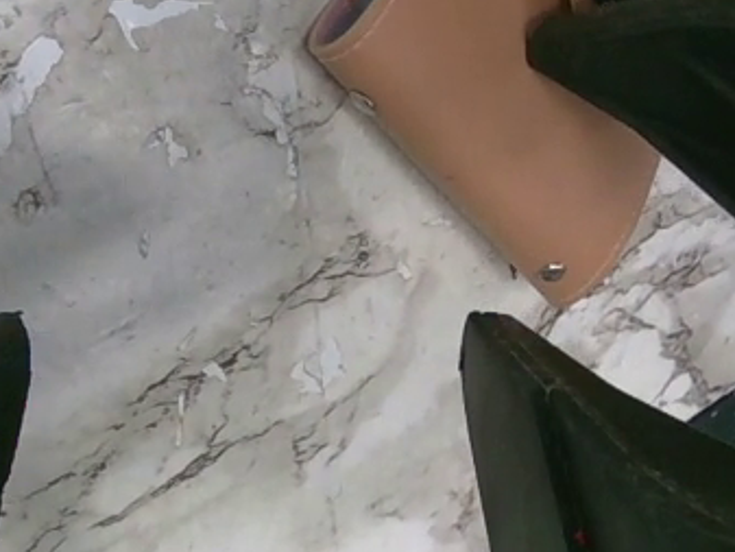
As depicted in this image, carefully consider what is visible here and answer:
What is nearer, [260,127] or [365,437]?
[260,127]

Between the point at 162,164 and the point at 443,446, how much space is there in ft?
0.404

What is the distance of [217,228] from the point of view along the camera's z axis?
19.1cm

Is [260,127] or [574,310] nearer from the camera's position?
[260,127]

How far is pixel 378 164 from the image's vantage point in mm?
216

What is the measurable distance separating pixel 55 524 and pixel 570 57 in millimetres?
143

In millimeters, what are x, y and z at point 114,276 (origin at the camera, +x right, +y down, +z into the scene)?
(-49, 0, 178)

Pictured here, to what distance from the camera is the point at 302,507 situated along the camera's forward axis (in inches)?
9.15

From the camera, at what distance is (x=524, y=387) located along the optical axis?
0.379 ft

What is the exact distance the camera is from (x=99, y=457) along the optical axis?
189 mm

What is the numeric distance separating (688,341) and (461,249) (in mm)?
130

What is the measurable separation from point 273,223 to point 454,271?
6.1 centimetres

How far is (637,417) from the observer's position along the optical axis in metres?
0.102

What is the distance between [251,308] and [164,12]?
0.066m

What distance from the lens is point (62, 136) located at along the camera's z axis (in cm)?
16.3

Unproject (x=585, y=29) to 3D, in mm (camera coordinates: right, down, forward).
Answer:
(45, -51, 197)

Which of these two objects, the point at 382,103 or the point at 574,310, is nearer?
the point at 382,103

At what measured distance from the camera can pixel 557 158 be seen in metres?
0.226

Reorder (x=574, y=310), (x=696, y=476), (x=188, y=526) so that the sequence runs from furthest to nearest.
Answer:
(x=574, y=310), (x=188, y=526), (x=696, y=476)

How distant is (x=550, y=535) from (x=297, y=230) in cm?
11.2

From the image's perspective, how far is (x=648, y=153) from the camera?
249 millimetres

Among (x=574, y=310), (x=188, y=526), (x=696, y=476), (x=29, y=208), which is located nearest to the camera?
(x=696, y=476)

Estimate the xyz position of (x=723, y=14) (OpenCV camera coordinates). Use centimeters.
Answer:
(6.4, -4.8, 17.4)
